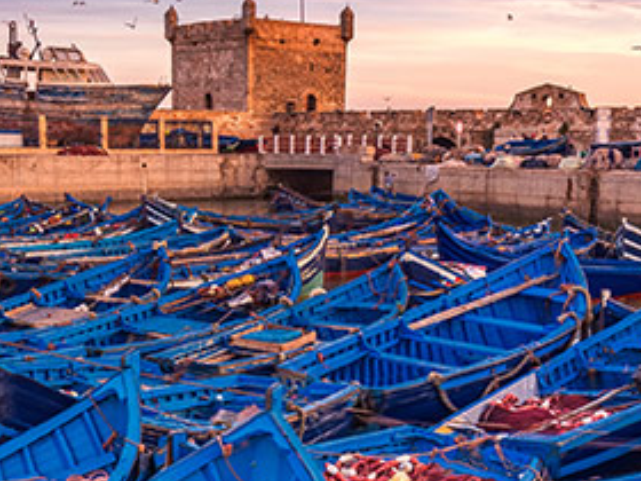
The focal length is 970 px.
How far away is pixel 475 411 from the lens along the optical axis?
959cm

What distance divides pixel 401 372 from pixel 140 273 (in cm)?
814

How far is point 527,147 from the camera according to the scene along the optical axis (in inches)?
1646

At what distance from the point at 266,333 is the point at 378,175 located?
28.4m

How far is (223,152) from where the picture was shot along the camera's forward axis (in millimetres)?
46863

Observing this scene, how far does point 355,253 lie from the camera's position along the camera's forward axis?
21376mm

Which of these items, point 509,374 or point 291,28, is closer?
point 509,374

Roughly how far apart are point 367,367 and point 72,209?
62.6 feet

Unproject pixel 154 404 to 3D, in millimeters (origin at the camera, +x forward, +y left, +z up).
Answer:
(9263, 1622, -1595)

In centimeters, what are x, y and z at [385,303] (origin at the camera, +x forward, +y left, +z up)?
(1525, -100, -100)

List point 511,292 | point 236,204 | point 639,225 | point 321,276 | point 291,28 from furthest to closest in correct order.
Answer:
point 291,28, point 236,204, point 639,225, point 321,276, point 511,292

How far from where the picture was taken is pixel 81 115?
156 ft

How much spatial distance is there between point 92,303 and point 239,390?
697cm

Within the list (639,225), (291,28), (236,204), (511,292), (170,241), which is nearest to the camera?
(511,292)

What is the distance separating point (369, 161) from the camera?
137ft

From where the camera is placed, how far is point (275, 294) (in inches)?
617

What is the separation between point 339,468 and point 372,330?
164 inches

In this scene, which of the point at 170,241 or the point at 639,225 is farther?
the point at 639,225

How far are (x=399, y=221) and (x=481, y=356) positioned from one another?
41.7 feet

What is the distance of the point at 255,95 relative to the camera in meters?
56.1

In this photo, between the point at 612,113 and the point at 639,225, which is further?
the point at 612,113

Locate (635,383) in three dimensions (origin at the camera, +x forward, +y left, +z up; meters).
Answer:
(10.64, -3.37, -1.56)

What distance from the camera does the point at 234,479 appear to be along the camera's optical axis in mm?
6293
